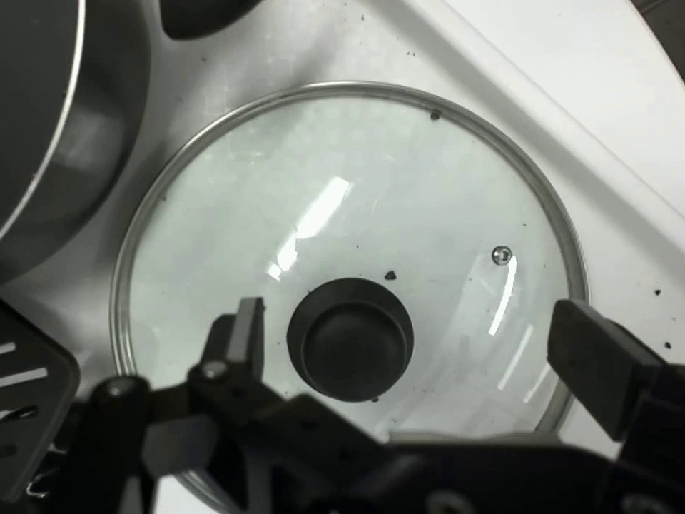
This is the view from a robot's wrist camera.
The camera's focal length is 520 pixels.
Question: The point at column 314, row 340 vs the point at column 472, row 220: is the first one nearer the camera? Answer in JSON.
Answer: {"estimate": true}

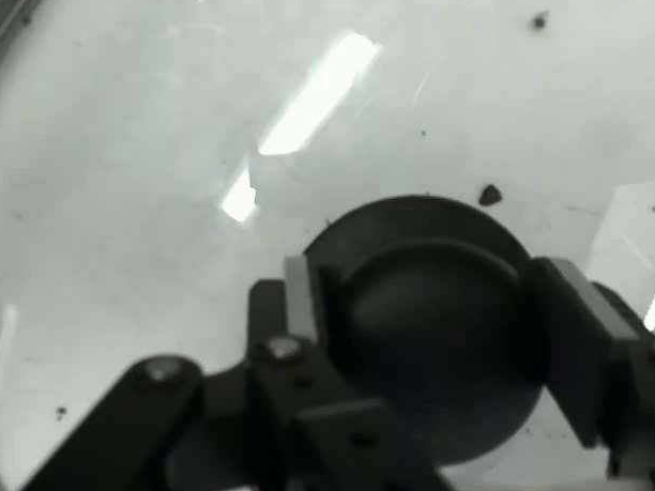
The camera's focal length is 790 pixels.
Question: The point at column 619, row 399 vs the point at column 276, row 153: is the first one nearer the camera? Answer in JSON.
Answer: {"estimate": true}

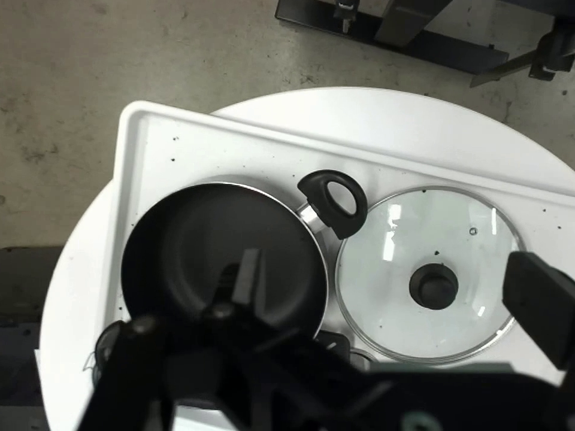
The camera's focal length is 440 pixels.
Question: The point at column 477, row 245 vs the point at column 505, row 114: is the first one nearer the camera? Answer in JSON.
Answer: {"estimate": true}

